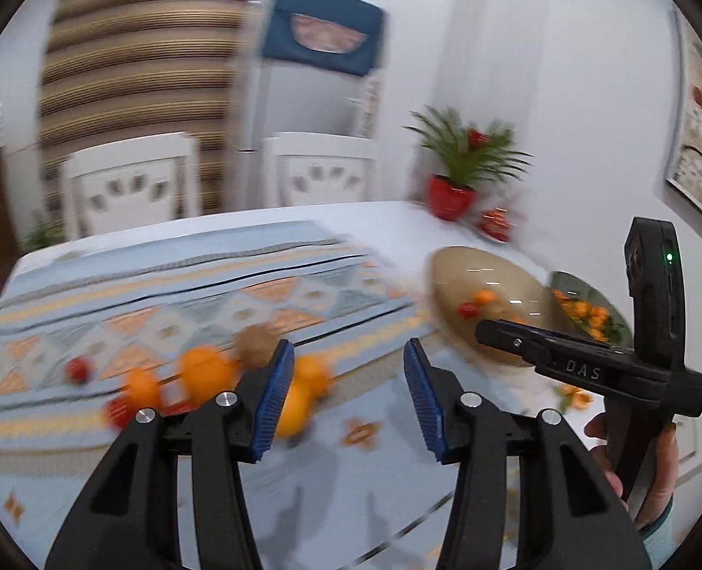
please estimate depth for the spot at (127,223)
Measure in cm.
52.3
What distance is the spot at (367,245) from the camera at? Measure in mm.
558
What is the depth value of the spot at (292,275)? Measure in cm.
41.3
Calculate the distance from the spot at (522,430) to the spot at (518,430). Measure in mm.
2
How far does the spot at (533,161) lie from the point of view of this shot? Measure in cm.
66.0
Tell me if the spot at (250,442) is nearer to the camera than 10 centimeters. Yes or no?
yes
